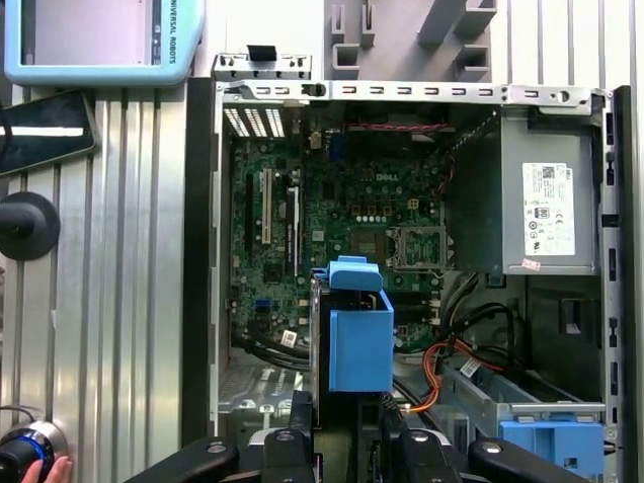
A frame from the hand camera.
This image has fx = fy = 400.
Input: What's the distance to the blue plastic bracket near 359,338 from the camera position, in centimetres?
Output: Depth: 12.8 cm.
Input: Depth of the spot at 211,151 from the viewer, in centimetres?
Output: The camera is 31.8 cm from the spot at 211,151.
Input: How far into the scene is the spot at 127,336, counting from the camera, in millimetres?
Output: 476 mm or so.
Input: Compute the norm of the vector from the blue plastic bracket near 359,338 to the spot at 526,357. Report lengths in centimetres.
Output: Roughly 41.8 cm.
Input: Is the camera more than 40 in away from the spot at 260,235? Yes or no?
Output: no
